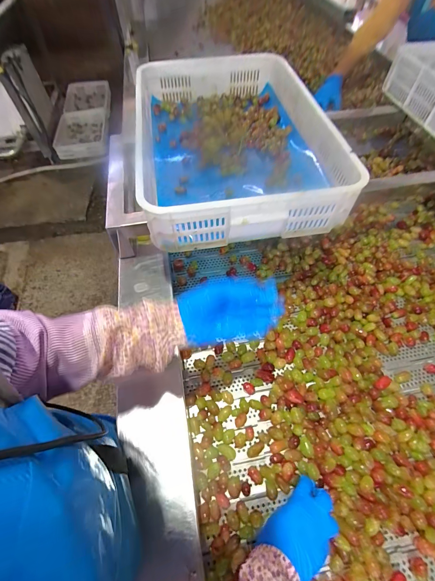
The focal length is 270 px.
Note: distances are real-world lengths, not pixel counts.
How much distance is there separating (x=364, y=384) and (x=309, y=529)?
279mm

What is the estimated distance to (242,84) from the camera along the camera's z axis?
30.26 inches

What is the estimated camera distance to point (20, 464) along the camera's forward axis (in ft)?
0.497

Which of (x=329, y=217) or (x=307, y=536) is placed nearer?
(x=307, y=536)

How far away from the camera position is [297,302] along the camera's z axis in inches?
25.24

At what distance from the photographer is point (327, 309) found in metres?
0.616

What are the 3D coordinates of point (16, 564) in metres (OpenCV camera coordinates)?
(-0.103, 0.140, 0.138)

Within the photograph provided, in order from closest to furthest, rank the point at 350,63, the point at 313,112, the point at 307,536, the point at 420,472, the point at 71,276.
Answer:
the point at 307,536 → the point at 420,472 → the point at 313,112 → the point at 350,63 → the point at 71,276

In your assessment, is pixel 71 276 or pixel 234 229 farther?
pixel 71 276

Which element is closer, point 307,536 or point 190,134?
point 307,536

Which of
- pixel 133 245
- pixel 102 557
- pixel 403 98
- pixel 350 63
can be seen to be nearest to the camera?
pixel 102 557

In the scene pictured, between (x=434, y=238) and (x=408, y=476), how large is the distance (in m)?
0.600

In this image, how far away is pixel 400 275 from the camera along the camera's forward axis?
0.666 m

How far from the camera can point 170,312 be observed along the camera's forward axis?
1.140 ft

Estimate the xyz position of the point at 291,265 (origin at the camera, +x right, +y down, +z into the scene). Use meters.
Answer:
(0.191, -0.066, 0.696)

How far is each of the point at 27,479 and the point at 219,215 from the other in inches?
15.50

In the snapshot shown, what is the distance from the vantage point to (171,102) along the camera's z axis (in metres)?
0.798

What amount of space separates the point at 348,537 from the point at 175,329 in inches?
16.18

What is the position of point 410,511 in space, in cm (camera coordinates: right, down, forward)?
(30.4, 34.8, 42.5)

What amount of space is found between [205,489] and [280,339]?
0.300 m

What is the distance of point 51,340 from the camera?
0.331m

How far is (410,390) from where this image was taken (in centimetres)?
53.7

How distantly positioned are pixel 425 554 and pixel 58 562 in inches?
20.88
